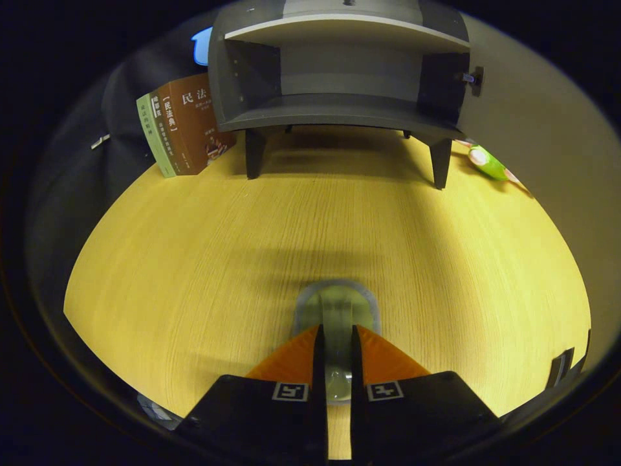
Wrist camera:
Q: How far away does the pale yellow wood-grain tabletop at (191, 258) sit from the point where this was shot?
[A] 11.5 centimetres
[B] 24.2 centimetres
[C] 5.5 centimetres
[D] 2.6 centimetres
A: [B]
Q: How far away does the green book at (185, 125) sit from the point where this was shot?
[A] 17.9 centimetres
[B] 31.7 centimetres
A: [B]
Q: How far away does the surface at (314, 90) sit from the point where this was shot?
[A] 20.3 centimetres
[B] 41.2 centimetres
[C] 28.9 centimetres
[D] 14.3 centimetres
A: [B]
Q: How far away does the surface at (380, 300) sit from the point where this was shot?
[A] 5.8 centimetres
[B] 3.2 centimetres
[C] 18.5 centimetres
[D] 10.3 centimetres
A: [C]
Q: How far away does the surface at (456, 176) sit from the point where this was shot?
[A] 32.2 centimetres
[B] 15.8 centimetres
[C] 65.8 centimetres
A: [A]
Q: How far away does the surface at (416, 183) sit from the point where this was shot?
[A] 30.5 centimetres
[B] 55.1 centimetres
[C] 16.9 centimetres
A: [A]
